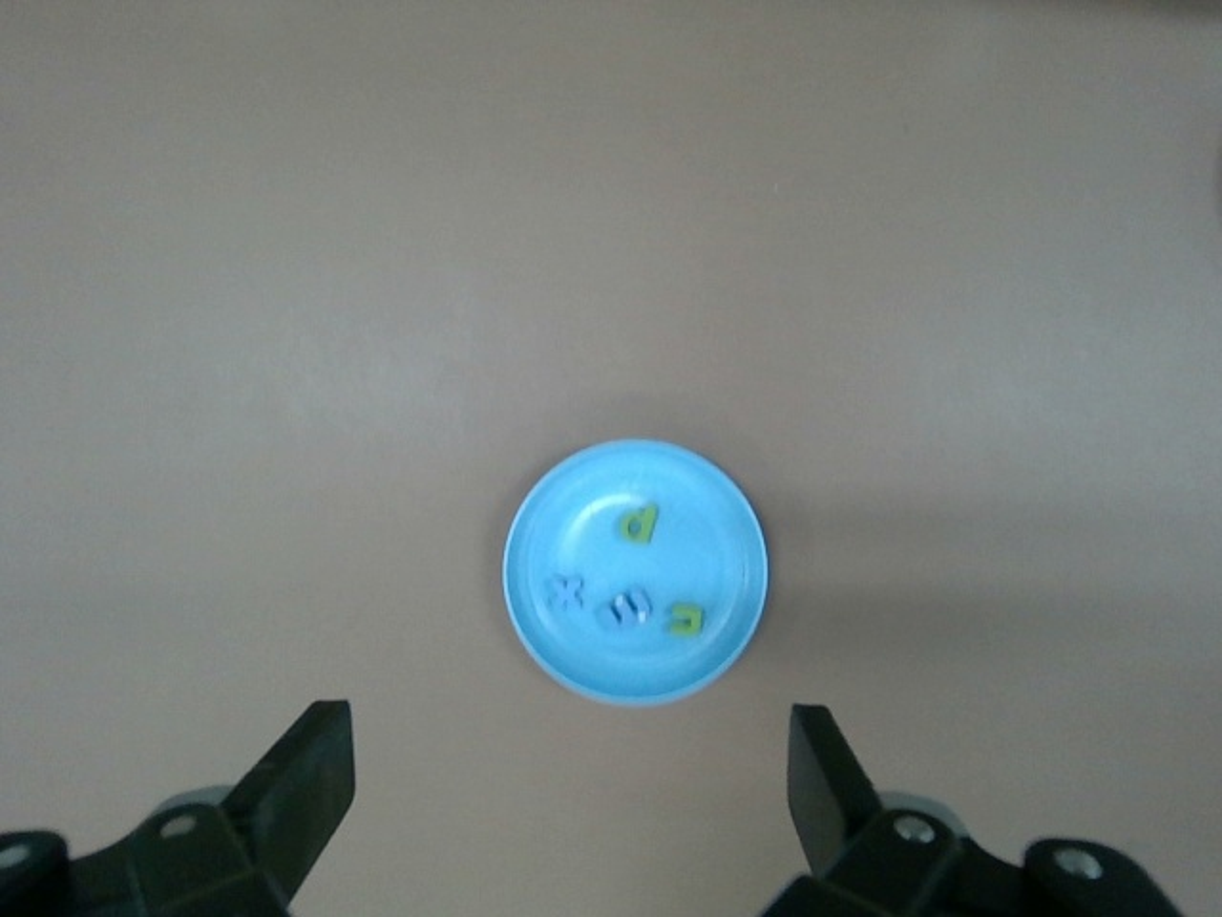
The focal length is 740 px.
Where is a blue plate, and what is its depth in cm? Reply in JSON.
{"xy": [634, 553], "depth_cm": 57.8}
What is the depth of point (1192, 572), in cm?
58.4
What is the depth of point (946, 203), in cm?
57.2
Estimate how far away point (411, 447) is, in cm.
57.8
